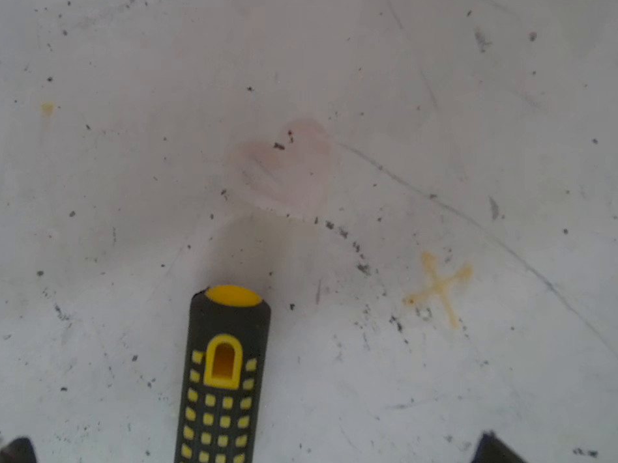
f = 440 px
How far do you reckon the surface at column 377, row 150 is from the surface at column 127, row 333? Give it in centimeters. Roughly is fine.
11
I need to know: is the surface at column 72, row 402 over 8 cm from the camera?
yep
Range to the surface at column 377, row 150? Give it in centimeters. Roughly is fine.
16
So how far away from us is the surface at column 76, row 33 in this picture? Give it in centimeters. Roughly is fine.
14
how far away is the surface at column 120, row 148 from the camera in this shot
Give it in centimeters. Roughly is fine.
15
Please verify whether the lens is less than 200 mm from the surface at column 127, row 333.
yep
